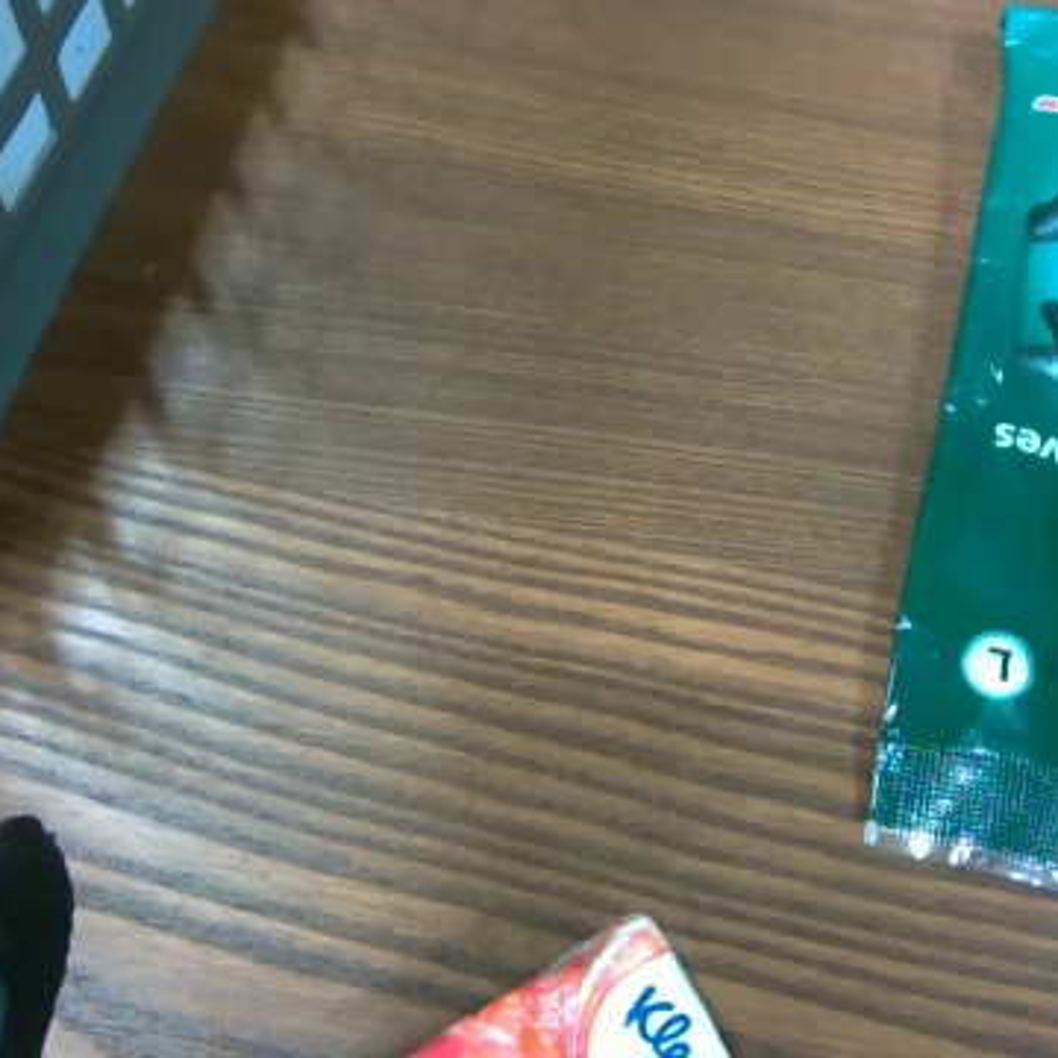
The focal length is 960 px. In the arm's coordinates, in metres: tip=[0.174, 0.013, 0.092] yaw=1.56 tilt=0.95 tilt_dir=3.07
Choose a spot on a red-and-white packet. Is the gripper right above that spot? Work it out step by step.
Red-and-white packet: at (615, 1003)
Where the gripper would land: (554, 952)
Gap right in the image ≈ 0.011 m
Gap up in the image ≈ -0.010 m
Image right, in the arm's axes = (cos(yaw), sin(yaw)) = (cos(1.56), sin(1.56)) = (0.011, 1.000)
Image up, in the arm's axes = (-sin(yaw), cos(yaw)) = (-1.000, 0.011)
Move = gap right · image right + gap up · image up = 0.011 · (0.011, 1.000) + (-0.010) · (-1.000, 0.011) = (0.010, 0.011) m
New position = tip + move = (0.174, 0.013) + (0.010, 0.011) = (0.184, 0.024) m
Length of the move = √(0.010² + 0.011²) = 0.015 m
Lined up (within 0.02 m)? 0.015 < 0.02, so yes
